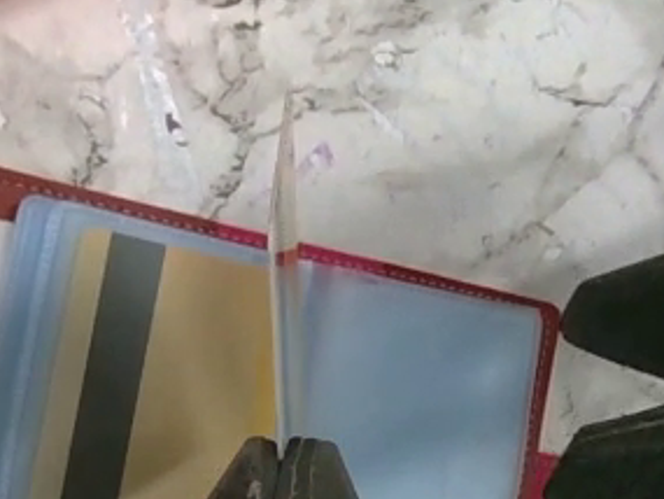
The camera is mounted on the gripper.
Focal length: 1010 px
Tell me the distance between the camera and point x=639, y=467.
1: 6.0 inches
2: 3.0 inches
Answer:
1: 6.0 inches
How far away from the viewer does point x=129, y=371 sit?
1: 18.4 inches
2: 8.7 inches
Answer:
2: 8.7 inches
Quick one: depth of point x=87, y=215?
1: 38.2 inches
2: 80.3 inches
3: 18.1 inches
4: 8.6 inches
Answer:
4: 8.6 inches
Please determine whether point x=604, y=215 is closer to the camera than point x=418, y=369.
1: Yes
2: No
Answer:
2: No
How far away does point x=371, y=341 sit from the point where this was shot?
1: 20.6 inches
2: 91.9 inches
3: 43.5 inches
4: 9.7 inches
Answer:
4: 9.7 inches
Check: point x=483, y=185 nearer than 20 inches to camera?
1: Yes
2: No
Answer:
1: Yes
